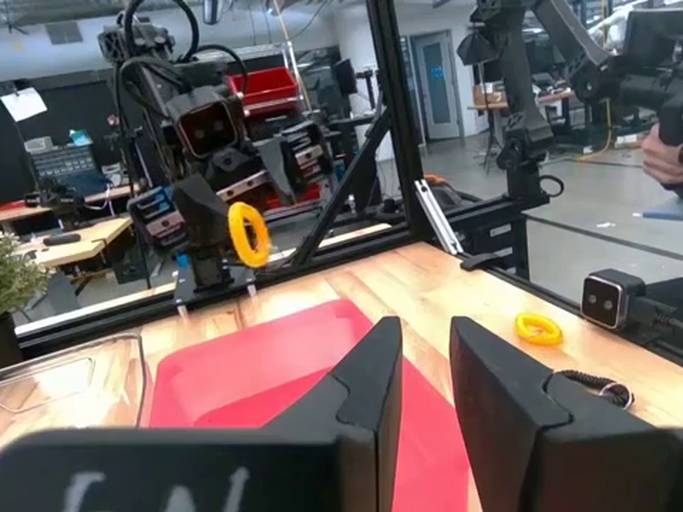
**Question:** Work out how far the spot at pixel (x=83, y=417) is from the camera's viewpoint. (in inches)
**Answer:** The camera sees the spot at pixel (x=83, y=417) at a depth of 20.2 in.

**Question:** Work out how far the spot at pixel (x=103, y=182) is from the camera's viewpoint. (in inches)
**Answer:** The camera sees the spot at pixel (x=103, y=182) at a depth of 149.2 in.

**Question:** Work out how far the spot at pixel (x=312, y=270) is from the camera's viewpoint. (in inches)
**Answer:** The camera sees the spot at pixel (x=312, y=270) at a depth of 31.8 in.

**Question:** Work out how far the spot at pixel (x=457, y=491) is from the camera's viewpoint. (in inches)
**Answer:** The camera sees the spot at pixel (x=457, y=491) at a depth of 11.5 in.

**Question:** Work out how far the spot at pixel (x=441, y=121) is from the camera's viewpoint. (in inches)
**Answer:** The camera sees the spot at pixel (x=441, y=121) at a depth of 176.3 in.

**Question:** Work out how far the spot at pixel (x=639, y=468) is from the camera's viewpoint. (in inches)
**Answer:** The camera sees the spot at pixel (x=639, y=468) at a depth of 1.5 in.

